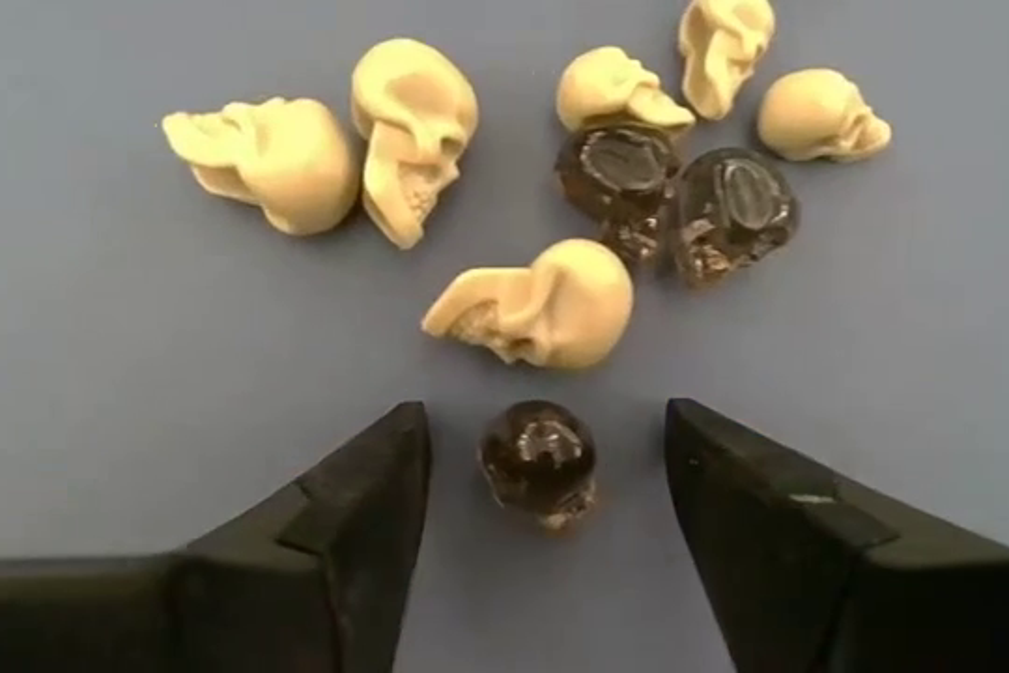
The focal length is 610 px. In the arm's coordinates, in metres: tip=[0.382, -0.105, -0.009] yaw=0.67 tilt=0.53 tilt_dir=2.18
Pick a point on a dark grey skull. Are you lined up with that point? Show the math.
Dark grey skull: pixel (539, 458)
Spot straight below the gripper: (542, 438)
Gap right in the image: about -0.002 m
Gap up in the image: about -0.003 m
Image right, in the arm's axes = (cos(yaw), sin(yaw)) = (cos(0.67), sin(0.67)) = (0.784, 0.621)
Image up, in the arm's axes = (-sin(yaw), cos(yaw)) = (-0.621, 0.784)
Move = gap right * image right + gap up * image up = -0.002 * (0.784, 0.621) + (-0.003) * (-0.621, 0.784) = (0.000, -0.004) m
Target = tip + move = (0.382, -0.105) + (0.000, -0.004) = (0.382, -0.109) m
Length of the move = sqrt(0.000^2 + (-0.004)^2) = 0.004 m
Lined up (within 0.02 m)? 0.004 < 0.02, so yes
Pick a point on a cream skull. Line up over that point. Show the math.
Cream skull: pixel (531, 307)
Spot straight below the gripper: (542, 438)
Gap right in the image: about -0.004 m
Gap up in the image: about 0.020 m
Image right, in the arm's axes = (cos(yaw), sin(yaw)) = (cos(0.67), sin(0.67)) = (0.784, 0.621)
Image up, in the arm's axes = (-sin(yaw), cos(yaw)) = (-0.621, 0.784)
Move = gap right * image right + gap up * image up = -0.004 * (0.784, 0.621) + 0.020 * (-0.621, 0.784) = (-0.016, 0.013) m
Target = tip + move = (0.382, -0.105) + (-0.016, 0.013) = (0.366, -0.092) m
Length of the move = sqrt((-0.016)^2 + 0.013^2) = 0.021 m
Lined up before the move (within 0.02 m)? 0.021 >= 0.02, so no
